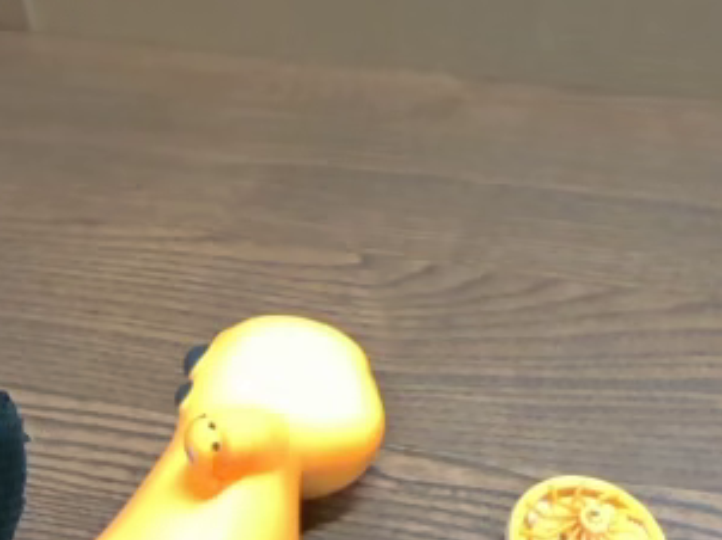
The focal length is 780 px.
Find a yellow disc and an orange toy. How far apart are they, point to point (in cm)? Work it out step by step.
Yellow disc: at (582, 534), depth ≈ 24.6 cm
Orange toy: at (278, 428), depth ≈ 23.2 cm
Offset across the image ≈ 10.2 cm
Depth offset = 24.6 - 23.2 = 1.4 cm
Distance = √(offset across the image² + depth offset²) = √(10.2² + 1.4²) = 10.3 cm
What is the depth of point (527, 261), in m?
0.411
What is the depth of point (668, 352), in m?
0.355
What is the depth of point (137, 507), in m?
0.209
